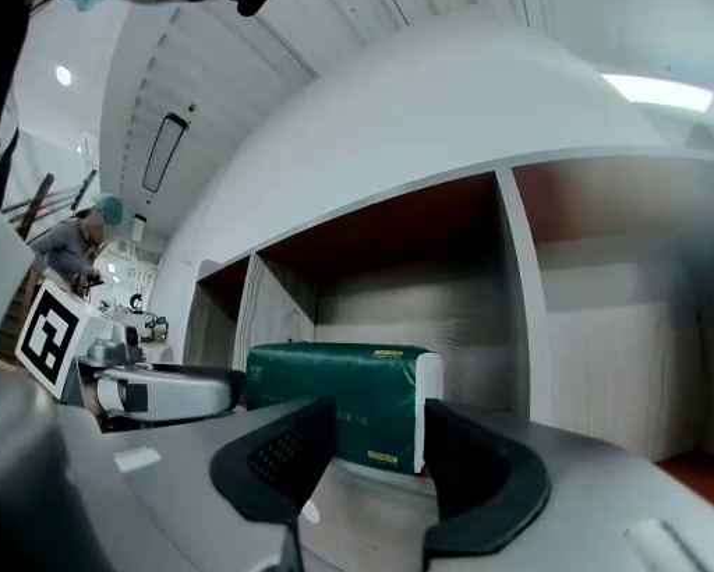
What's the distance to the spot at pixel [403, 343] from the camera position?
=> Approx. 10.5 inches.
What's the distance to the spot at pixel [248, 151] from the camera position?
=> Approx. 47.5 inches.
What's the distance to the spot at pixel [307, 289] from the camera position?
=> Approx. 14.5 inches.
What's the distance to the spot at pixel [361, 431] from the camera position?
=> Approx. 3.6 inches.
